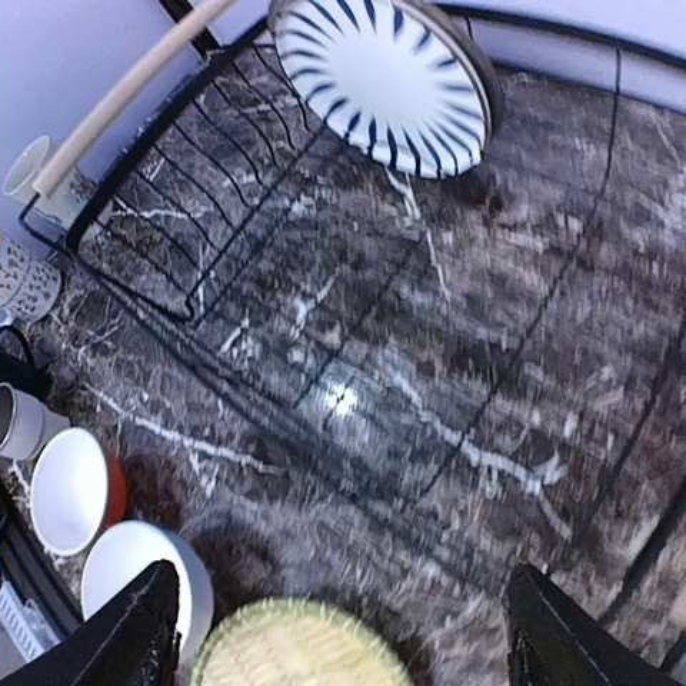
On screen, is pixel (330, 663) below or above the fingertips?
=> In the image, pixel (330, 663) is below the fingertips.
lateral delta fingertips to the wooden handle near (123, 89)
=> I'd say 6.7 inches left.
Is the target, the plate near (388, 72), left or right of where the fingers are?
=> Right, that's it.
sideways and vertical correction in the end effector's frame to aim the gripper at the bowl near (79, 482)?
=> Move 9.8 inches left and 8.0 inches down.
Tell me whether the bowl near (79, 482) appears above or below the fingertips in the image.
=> In the image, the bowl near (79, 482) is above the fingertips.
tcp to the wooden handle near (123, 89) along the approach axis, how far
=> The wooden handle near (123, 89) is 12.3 inches ahead.
